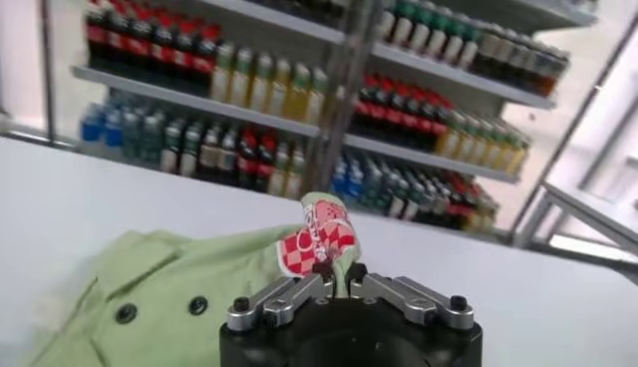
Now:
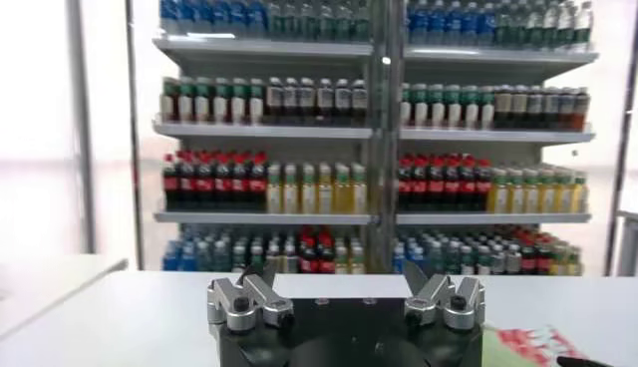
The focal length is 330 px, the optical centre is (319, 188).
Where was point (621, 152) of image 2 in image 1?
[572, 126]
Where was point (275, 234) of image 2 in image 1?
[216, 124]
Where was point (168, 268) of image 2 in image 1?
[86, 138]
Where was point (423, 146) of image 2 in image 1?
[392, 68]
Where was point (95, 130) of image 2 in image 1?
out of view
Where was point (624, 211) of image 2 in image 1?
[548, 183]
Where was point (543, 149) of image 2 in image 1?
[506, 105]
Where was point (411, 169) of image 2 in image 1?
[374, 90]
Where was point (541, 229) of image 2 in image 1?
[475, 181]
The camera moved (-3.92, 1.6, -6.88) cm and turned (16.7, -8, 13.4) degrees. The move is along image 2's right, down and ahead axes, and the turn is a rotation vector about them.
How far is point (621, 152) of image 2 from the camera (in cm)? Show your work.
Same point in image 1: (572, 126)
Lens distortion: small
Corrected for the turn = (572, 126) rotated by (-16.7, 8, -13.4) degrees = (629, 153)
Parallax in x = 629 - 621 = 8 px, too small to triangulate
Estimated depth: about 130.8 cm
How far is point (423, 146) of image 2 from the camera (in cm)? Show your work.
Same point in image 1: (392, 68)
Lens distortion: small
Corrected for the turn = (392, 68) rotated by (-16.7, 8, -13.4) degrees = (417, 148)
Parallax in x = 417 - 423 = -6 px, too small to triangulate
Estimated depth: about 166.8 cm
